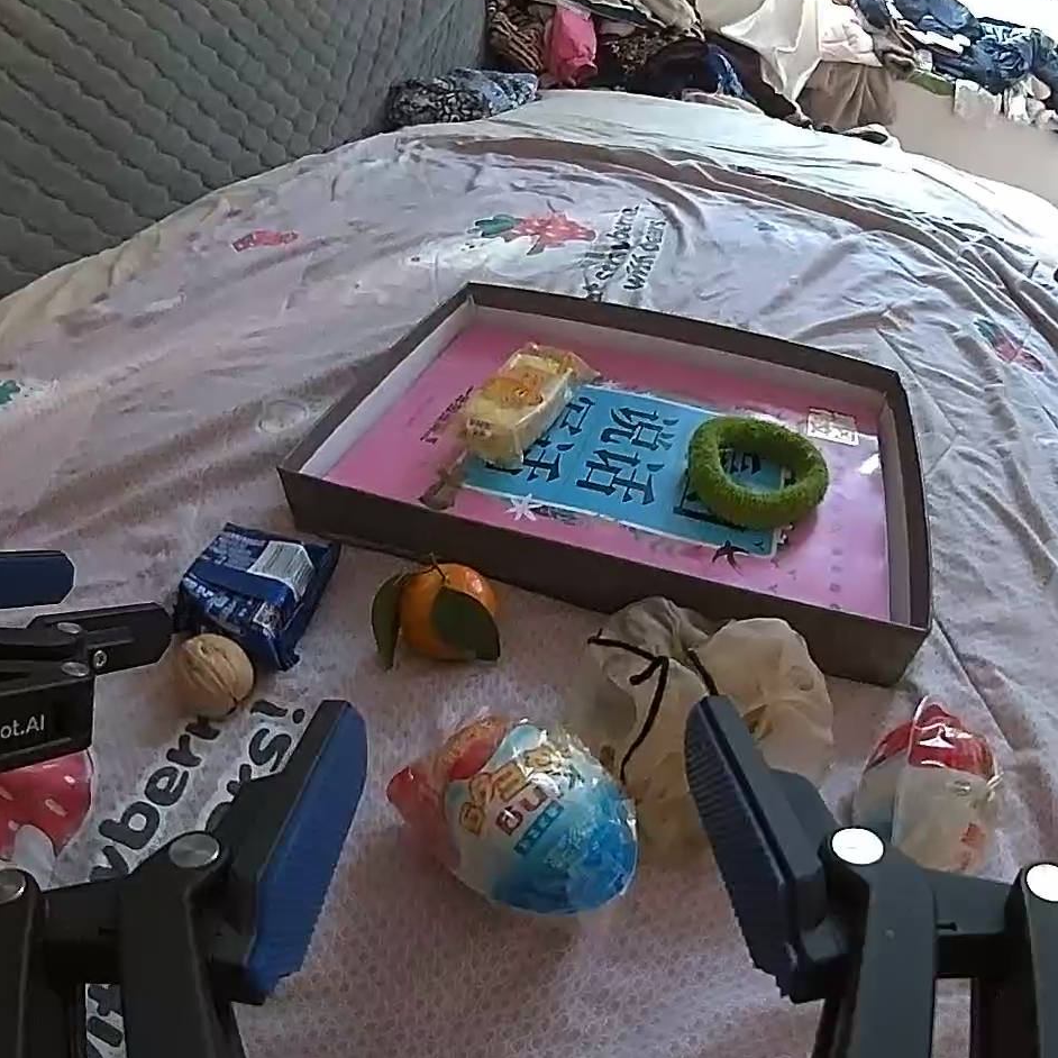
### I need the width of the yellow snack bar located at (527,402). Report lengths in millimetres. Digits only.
43

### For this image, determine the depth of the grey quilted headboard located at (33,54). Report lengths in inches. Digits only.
19.2

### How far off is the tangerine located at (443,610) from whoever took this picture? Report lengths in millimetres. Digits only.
253

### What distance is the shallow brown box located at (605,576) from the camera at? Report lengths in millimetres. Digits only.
275

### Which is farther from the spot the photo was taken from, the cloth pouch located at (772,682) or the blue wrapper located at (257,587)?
blue wrapper

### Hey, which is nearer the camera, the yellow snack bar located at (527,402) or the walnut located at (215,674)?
walnut

